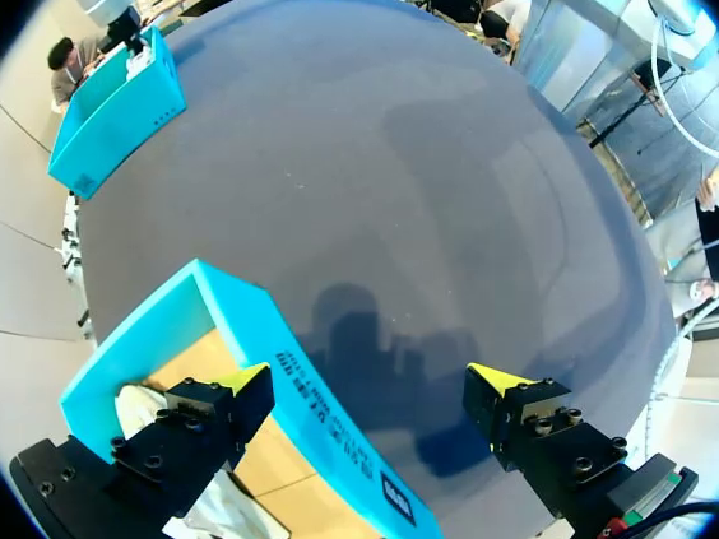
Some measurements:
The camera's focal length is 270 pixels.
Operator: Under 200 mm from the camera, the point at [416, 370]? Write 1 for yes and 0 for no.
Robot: 0
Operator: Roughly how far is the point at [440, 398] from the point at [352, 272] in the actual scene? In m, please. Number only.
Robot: 0.178
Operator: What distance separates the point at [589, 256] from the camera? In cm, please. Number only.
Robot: 30.9
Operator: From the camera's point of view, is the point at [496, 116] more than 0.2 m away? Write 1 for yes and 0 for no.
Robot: 1
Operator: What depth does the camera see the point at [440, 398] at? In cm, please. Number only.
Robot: 27.3
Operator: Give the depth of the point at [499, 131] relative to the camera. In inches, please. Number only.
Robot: 14.0
